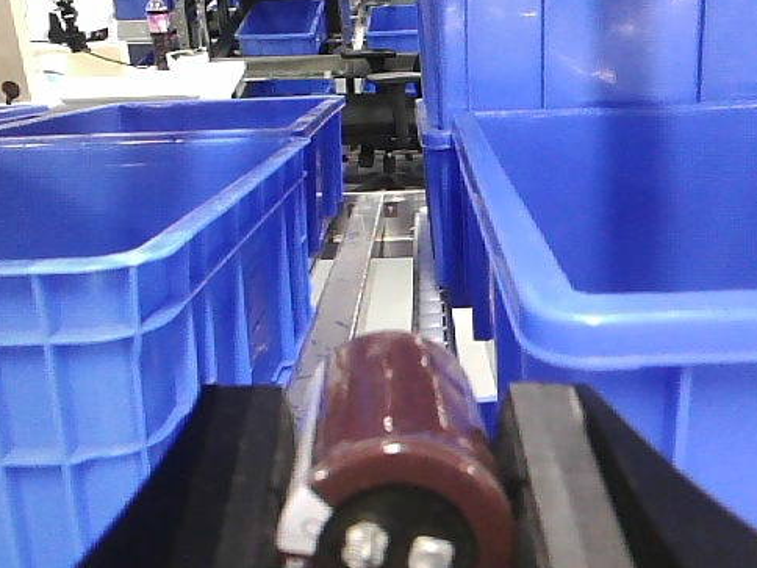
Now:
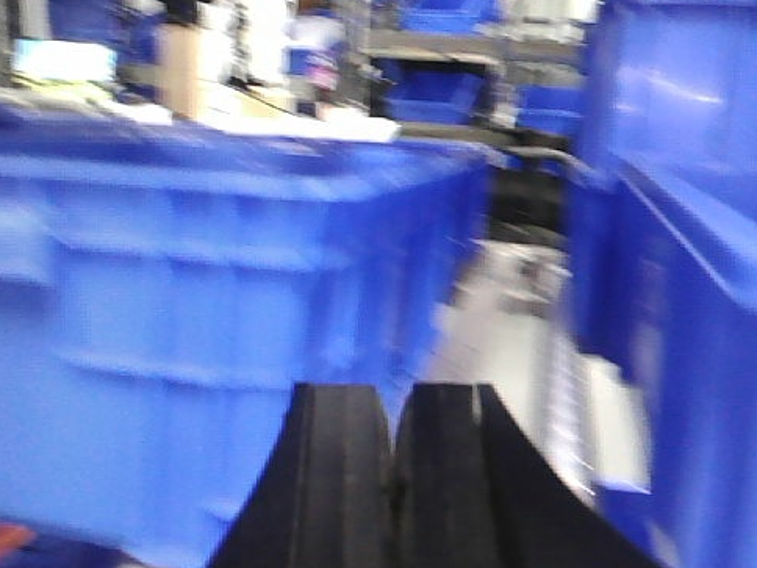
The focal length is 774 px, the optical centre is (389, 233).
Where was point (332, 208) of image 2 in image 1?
[144, 269]
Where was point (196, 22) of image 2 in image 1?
out of view
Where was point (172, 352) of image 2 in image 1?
[8, 437]
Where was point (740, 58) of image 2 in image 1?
[553, 3]
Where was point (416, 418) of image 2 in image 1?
on the gripper
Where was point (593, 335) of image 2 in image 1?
[453, 281]
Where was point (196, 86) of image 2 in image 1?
[19, 51]
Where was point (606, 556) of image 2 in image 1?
on the gripper
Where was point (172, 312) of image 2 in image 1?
[0, 399]
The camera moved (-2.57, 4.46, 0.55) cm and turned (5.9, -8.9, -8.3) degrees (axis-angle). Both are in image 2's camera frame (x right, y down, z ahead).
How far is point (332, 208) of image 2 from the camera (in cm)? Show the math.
In image 1: (144, 269)
Lens distortion: small
With the camera's turn undone = (144, 269) rotated by (-5.9, 8.9, 8.3) degrees = (261, 320)
Shift in y = 320 - 208 = 112 px
Pixels from centre = 320 - 233 = 87 px
Depth = (focal length · move down - pixels from centre · move ahead) / shift = (774 · 4.46 - 87 · 0.55) / 112 = (3452.04 - 47.85) / 112 = 3404.19 / 112 = 30.4 cm
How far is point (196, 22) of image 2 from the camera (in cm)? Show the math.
In image 1: out of view, so can't triangulate
Depth ≈ 207.7 cm
